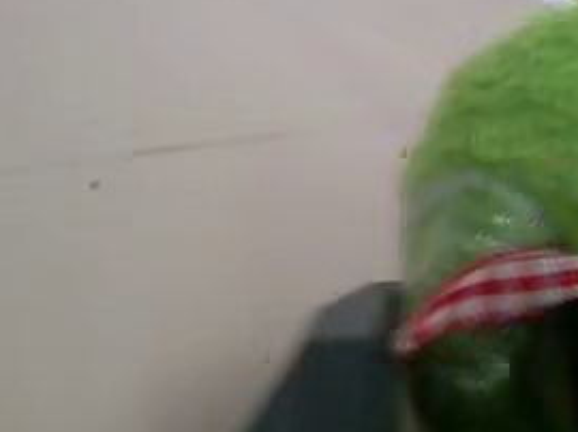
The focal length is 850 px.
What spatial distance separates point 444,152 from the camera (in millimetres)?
92

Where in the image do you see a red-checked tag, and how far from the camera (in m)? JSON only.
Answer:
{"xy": [546, 285], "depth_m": 0.081}

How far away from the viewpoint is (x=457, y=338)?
0.083 m

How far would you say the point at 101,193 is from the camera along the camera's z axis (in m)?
0.295

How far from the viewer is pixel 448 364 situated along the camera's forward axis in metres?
0.084

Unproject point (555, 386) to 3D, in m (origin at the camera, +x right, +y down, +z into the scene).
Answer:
(0.027, 0.017, 0.083)

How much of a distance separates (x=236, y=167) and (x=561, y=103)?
0.835 ft

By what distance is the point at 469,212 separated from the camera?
0.087m

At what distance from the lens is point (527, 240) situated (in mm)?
85

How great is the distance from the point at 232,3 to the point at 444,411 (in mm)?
413

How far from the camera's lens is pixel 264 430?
7.2cm

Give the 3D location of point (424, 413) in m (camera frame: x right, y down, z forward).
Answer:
(0.014, 0.021, 0.086)

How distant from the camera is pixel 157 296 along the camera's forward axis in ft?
0.860
